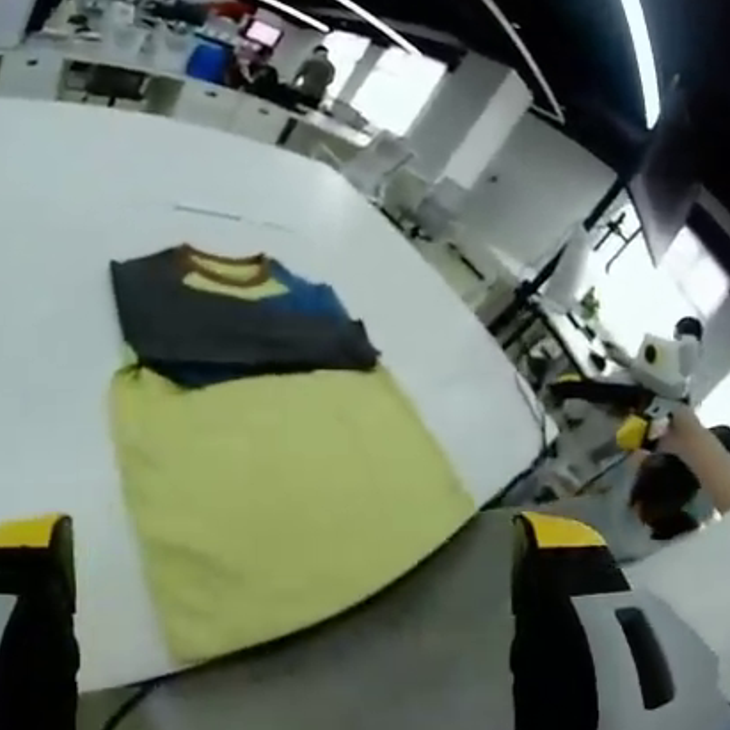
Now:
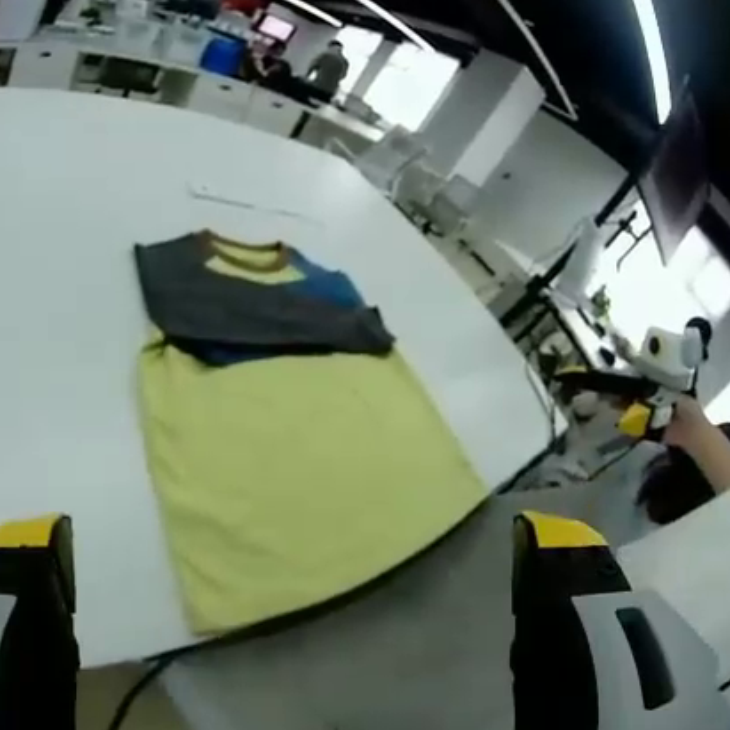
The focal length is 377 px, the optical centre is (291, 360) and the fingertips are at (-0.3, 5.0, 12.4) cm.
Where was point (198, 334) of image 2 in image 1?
[173, 355]
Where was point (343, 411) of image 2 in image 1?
[326, 431]
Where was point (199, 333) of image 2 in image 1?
[175, 353]
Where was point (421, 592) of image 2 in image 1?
[410, 614]
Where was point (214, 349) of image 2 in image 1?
[190, 370]
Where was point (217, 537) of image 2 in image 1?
[196, 564]
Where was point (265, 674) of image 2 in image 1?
[252, 699]
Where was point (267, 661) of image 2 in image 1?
[253, 687]
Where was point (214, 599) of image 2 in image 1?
[194, 627]
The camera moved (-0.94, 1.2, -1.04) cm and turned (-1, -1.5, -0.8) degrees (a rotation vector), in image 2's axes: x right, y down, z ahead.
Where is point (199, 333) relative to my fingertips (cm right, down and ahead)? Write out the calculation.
Same point in image 1: (175, 353)
Lens distortion: small
Corrected for the turn = (175, 353) rotated by (1, 1.5, 0.8) degrees = (186, 345)
Disparity in x = 186 - 199 = -13 px
Pixels from centre = 186 - 291 = -105 px
Depth = (focal length · move right - pixels from centre · move ahead) / disparity = (377 · (-0.94) - (-105) · (-1.04)) / (-13) = (-354.38 - 109.2) / (-13) = -463.58 / (-13) = 35.7 cm
Right of the camera ≈ -8.8 cm
Down from the camera ≈ -2.7 cm
Offset = (right, down, depth) - fingertips = (-8.8, -2.7, 35.7) - (-0.3, 5.0, 12.4) = (-8.5, -7.7, 23.3) cm
Between the fingers? no
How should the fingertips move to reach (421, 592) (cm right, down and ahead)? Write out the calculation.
Same point in image 1: (410, 614)
Lens distortion: too large to triangulate
Depth by eye ≈ 28.7 cm
Right of the camera ≈ 12.2 cm
Down from the camera ≈ 21.6 cm
Offset = (right, down, depth) - fingertips = (12.2, 21.6, 28.7) - (-0.3, 5.0, 12.4) = (12.5, 16.6, 16.3) cm
Between the fingers? no
